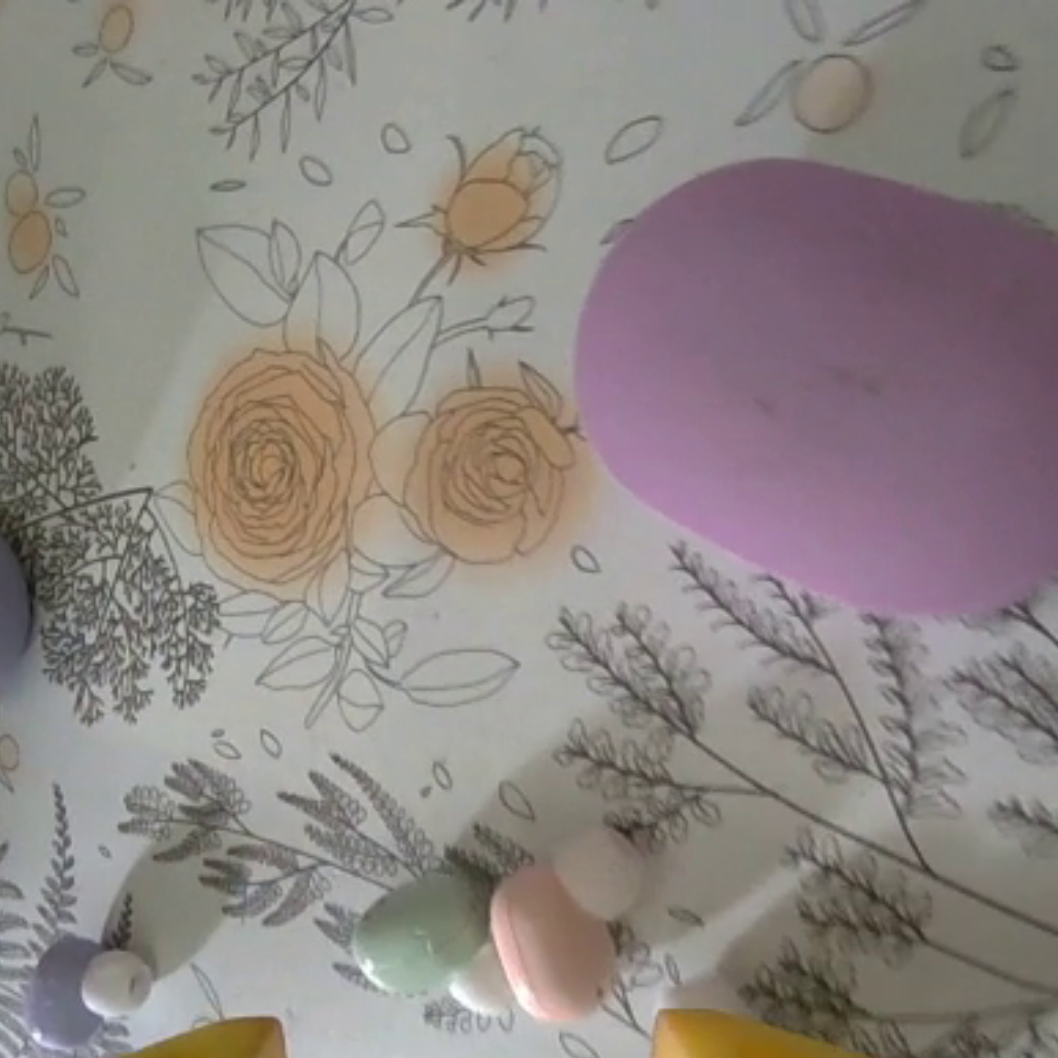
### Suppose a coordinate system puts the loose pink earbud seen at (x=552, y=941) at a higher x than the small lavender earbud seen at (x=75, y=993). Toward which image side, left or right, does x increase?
Right

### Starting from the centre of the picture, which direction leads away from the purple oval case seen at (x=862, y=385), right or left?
Left

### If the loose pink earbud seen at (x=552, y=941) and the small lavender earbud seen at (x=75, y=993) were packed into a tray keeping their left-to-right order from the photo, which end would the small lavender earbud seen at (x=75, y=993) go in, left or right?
Left

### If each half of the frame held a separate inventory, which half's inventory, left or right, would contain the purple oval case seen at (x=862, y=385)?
Right

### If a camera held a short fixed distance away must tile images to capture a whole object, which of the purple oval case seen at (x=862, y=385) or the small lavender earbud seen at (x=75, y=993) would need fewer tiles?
The small lavender earbud

